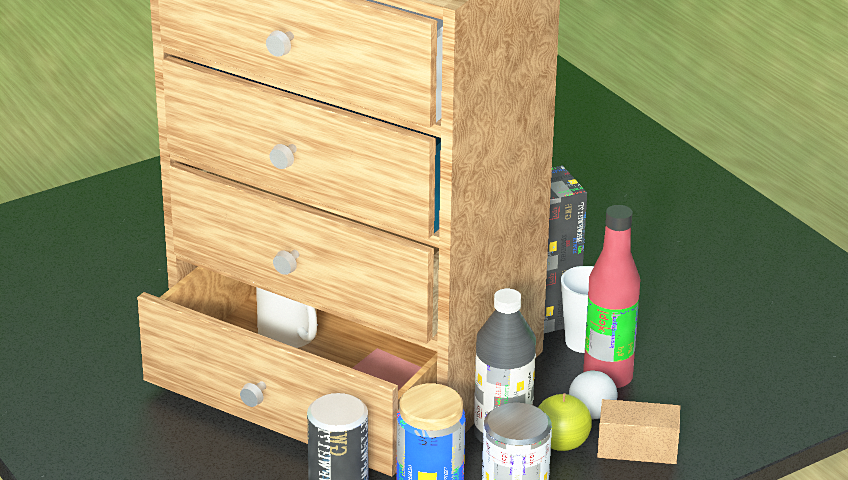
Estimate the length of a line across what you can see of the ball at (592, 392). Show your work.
Physical span: about 4.2 cm
Opposite edges: (583, 402), (608, 377)
Span in the image = sqrt((608 - 583)^2 + (402 - 377)^2) = 35 px
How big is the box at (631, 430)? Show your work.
Physical span: about 8.9 cm
Opposite edges: (599, 428), (678, 434)
Span in the image = sqrt((678 - 599)^2 + (434 - 428)^2) = 79 px
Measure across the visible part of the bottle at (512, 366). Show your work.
Physical span: about 6.6 cm
Opposite edges: (475, 365), (534, 367)
Span in the image = sqrt((534 - 475)^2 + (367 - 365)^2) = 59 px
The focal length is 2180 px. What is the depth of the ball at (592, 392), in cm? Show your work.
Depth = focal length * physical span / span in the image = 2180 * 4.2 / 35 = 261.6 cm
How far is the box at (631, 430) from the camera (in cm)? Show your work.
Depth = focal length * physical span / span in the image = 2180 * 8.9 / 79 = 245.6 cm
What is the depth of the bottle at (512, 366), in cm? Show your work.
Depth = focal length * physical span / span in the image = 2180 * 6.6 / 59 = 243.9 cm
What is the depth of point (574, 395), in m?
2.53
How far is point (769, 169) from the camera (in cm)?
430.6
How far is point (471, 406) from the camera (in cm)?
252.1
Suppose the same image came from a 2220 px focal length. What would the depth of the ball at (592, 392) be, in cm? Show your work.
Depth = focal length * physical span / span in the image = 2220 * 4.2 / 35 = 266.4 cm
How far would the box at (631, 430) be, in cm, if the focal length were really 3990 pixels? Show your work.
Depth = focal length * physical span / span in the image = 3990 * 8.9 / 79 = 449.5 cm
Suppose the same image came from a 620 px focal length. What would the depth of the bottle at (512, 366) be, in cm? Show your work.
Depth = focal length * physical span / span in the image = 620 * 6.6 / 59 = 69.4 cm
